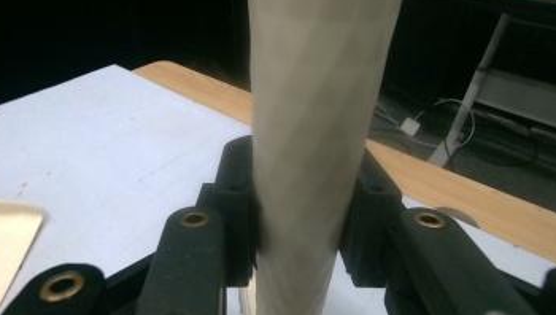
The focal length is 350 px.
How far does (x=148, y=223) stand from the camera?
11.96 inches

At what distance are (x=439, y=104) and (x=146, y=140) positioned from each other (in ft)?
4.97

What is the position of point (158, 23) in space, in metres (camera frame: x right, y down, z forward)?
(-0.485, -0.543, 1.371)

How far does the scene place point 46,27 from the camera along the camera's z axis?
1.00 m

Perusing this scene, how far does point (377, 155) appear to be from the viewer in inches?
16.83

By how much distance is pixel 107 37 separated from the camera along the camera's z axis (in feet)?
3.91

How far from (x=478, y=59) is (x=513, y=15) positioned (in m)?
0.65

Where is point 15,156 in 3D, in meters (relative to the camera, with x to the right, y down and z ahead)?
(-0.289, -0.001, 0.366)

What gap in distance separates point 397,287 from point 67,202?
1.087 feet

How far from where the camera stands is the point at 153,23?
4.427 feet

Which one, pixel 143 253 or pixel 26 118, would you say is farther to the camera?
pixel 26 118

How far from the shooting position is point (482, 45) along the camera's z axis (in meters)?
1.38

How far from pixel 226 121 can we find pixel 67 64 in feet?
3.08

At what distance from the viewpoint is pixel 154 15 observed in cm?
134.1

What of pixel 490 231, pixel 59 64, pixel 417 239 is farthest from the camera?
pixel 59 64

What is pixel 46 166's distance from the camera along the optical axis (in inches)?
14.04

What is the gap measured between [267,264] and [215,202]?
2.4 centimetres

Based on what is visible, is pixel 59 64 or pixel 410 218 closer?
pixel 410 218

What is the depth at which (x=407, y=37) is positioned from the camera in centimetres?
160.5

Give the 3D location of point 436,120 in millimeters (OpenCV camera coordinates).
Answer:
(734, -174, 1632)

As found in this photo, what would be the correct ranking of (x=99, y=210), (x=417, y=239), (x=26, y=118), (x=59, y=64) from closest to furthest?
(x=417, y=239), (x=99, y=210), (x=26, y=118), (x=59, y=64)

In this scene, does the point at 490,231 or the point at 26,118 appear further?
the point at 26,118

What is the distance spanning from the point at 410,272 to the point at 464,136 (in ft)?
5.31
